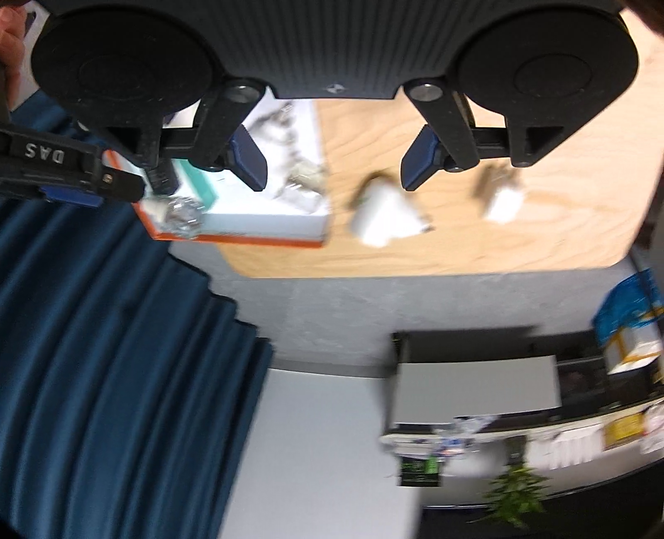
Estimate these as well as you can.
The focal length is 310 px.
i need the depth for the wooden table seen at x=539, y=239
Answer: Somewhere near 0.286 m.
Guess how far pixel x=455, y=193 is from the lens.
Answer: That's 0.271 m.
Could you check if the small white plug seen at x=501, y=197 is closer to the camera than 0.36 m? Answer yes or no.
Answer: yes
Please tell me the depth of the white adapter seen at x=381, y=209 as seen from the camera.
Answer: Somewhere near 0.264 m.
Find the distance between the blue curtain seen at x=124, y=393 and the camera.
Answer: Around 0.756 m.
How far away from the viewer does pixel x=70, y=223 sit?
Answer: Around 0.667 m.
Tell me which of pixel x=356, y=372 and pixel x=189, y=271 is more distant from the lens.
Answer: Farther: pixel x=356, y=372
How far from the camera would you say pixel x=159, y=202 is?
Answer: 0.295 m from the camera.
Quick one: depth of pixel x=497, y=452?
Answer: I'd estimate 1.008 m.
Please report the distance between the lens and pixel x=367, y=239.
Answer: Looks like 0.270 m.
